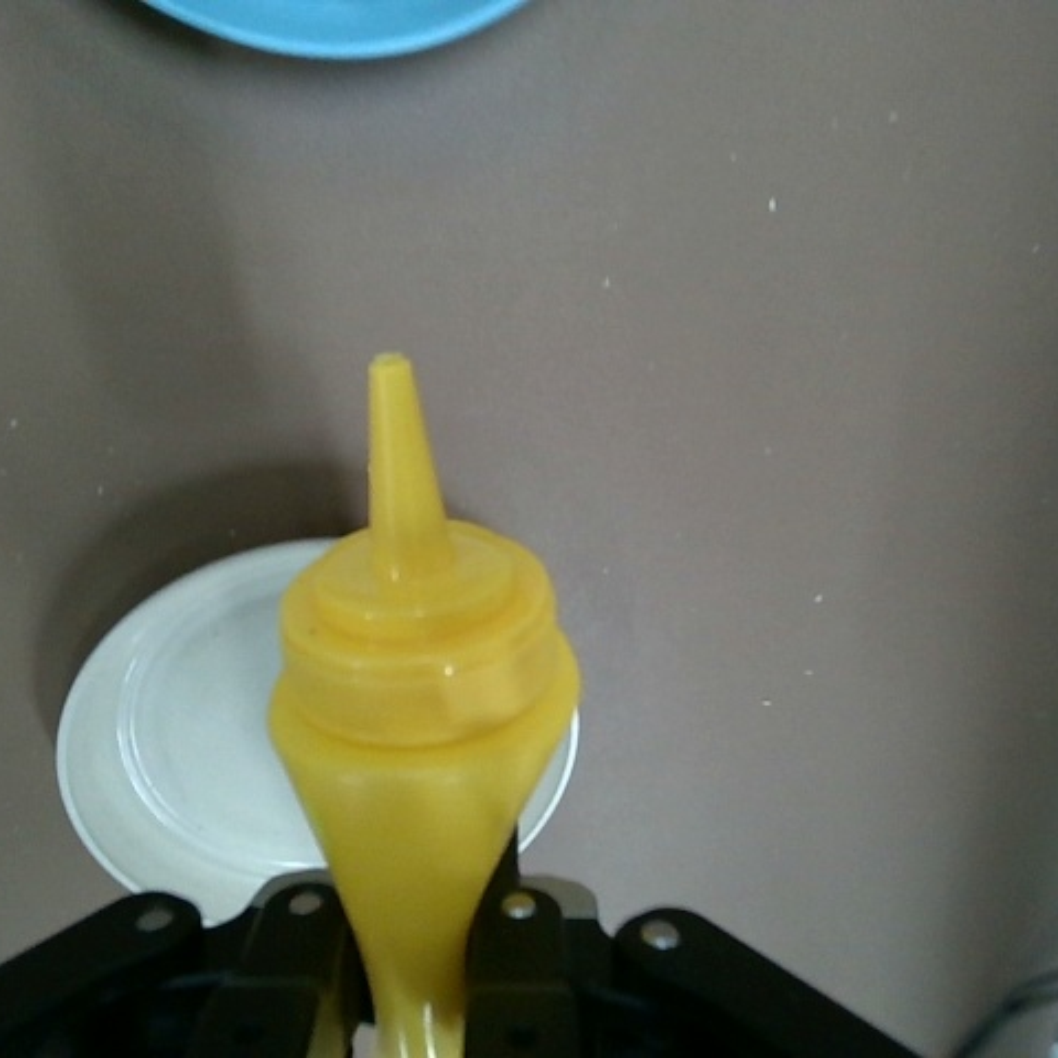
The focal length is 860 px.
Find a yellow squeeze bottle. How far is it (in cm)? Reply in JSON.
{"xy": [424, 699], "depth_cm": 10.9}
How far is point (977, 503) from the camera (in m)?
0.369
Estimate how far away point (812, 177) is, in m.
0.296
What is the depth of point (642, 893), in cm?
43.7
